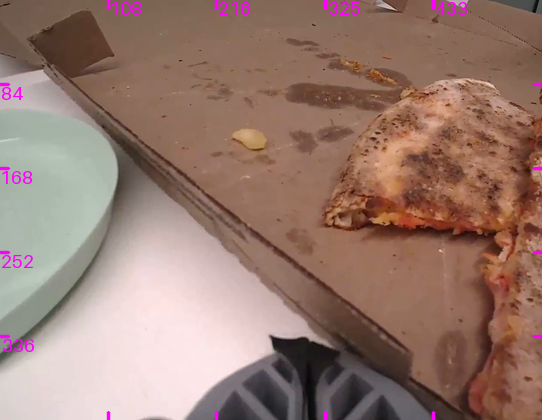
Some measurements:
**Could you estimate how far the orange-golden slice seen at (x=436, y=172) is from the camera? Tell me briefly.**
Roughly 17.5 centimetres.

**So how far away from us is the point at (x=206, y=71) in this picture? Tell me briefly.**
The depth is 32.9 centimetres.

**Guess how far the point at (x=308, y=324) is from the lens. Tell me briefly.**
That's 13.7 centimetres.

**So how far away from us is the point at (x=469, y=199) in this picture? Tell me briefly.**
Somewhere near 16.5 centimetres.

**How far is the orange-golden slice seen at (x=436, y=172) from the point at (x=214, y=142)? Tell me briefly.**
About 12.0 centimetres, straight-line.

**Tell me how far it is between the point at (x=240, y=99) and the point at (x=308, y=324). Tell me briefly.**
Estimated: 18.8 centimetres.

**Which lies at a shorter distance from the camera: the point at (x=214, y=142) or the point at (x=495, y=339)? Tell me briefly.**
That would be the point at (x=495, y=339).

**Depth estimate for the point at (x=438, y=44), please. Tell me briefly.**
Depth: 40.3 centimetres.

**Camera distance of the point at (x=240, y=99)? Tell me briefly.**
The point at (x=240, y=99) sits about 28.4 centimetres away.

